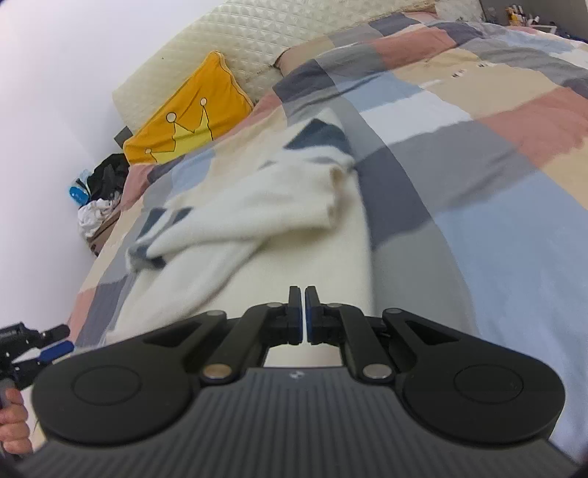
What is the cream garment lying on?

It is lying on the patchwork bed cover.

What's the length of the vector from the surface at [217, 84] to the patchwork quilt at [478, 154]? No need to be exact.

38 inches

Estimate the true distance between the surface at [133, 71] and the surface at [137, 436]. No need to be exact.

61 inches

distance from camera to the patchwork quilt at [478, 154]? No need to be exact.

11 inches

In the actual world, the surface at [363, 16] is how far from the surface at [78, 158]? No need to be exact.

68 inches

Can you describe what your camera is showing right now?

I see a bed with a patchwork cover in blue, grey, rust and beige, a cream garment with dark parts lying on it, a yellow-orange pillow by a quilted headboard, and my black gripper in the foreground.

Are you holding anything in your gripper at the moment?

No, there is nothing between my gripper's fingers.

